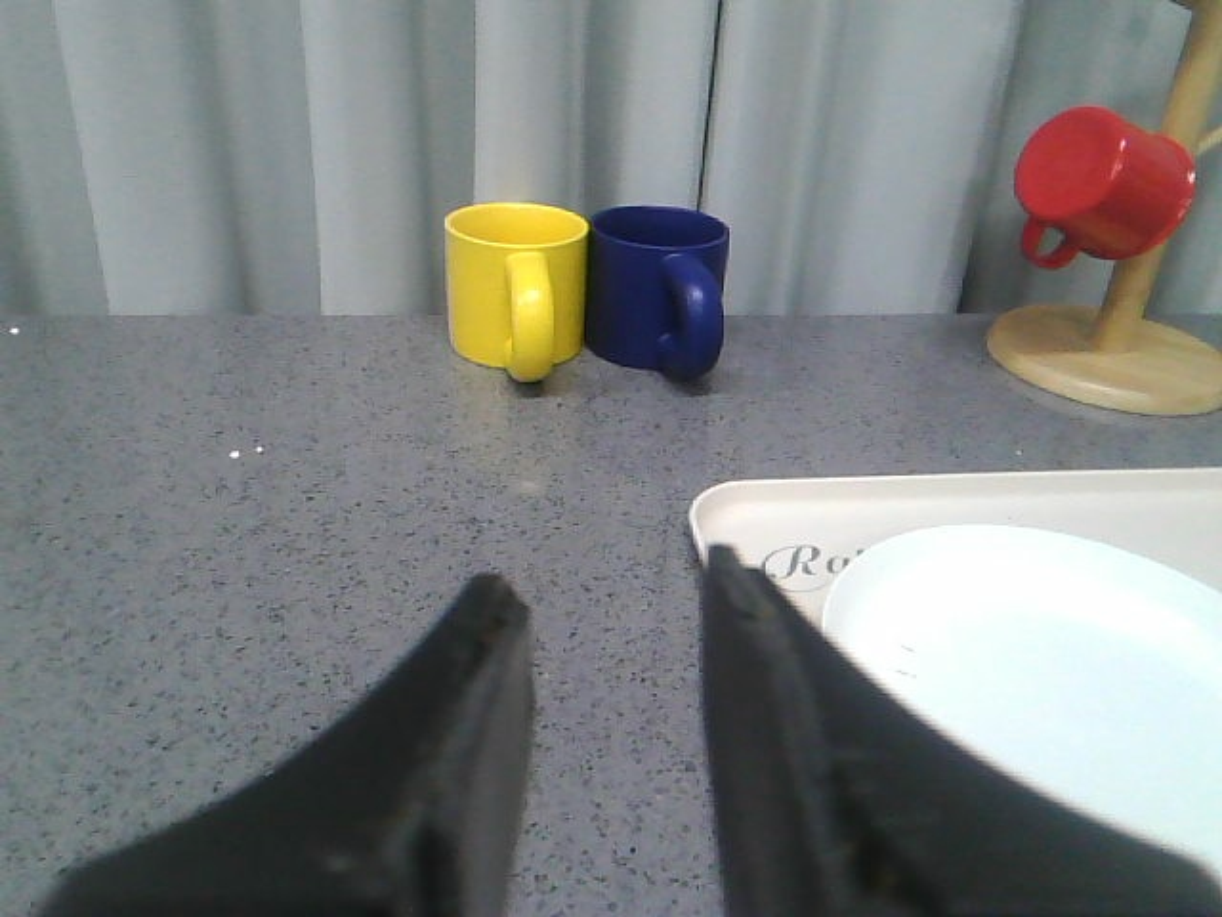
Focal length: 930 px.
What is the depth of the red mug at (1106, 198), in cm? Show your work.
Real span ≈ 8.6 cm
Edges: (1096, 107), (1114, 259)
Span in pixels = √((1114 − 1096)² + (259 − 107)²) = 153 px
Distance from the camera = focal length × real span / span in pixels = 930 × 8.6 / 153 = 52.3 cm
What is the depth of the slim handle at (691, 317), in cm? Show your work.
Real span ≈ 7.1 cm
Edges: (691, 256), (691, 377)
Span in pixels = 377 − 256 = 121 px
Distance from the camera = focal length × real span / span in pixels = 930 × 7.1 / 121 = 54.6 cm
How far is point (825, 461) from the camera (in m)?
0.50
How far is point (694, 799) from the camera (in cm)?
30.3
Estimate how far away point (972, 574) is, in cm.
40.2
